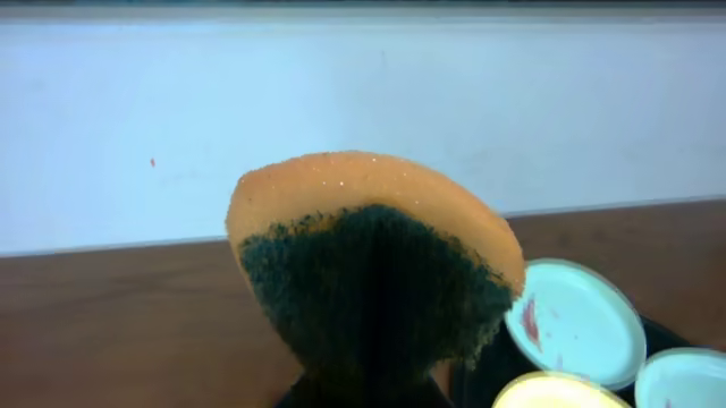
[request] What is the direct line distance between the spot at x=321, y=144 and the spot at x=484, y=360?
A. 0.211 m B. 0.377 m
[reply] B
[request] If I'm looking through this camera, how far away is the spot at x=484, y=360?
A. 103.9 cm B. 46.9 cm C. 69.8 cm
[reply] B
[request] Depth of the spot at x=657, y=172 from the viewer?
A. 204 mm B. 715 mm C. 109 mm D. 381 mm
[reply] B
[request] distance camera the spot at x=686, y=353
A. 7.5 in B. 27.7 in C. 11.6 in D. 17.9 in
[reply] D
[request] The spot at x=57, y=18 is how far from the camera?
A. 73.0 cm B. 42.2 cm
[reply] B
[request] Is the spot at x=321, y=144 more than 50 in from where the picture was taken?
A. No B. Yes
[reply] A
